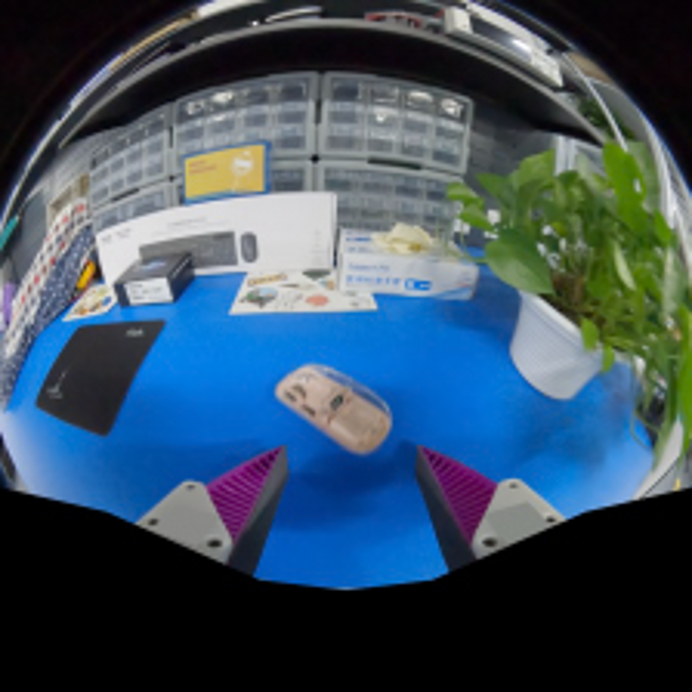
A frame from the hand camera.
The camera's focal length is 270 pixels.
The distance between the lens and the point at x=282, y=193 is 42.4 cm.
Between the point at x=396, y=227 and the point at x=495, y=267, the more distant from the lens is the point at x=396, y=227.
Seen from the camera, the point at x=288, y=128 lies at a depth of 34.4 cm.
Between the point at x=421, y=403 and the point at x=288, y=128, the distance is 47.5 cm.
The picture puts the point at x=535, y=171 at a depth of 17.6 cm.
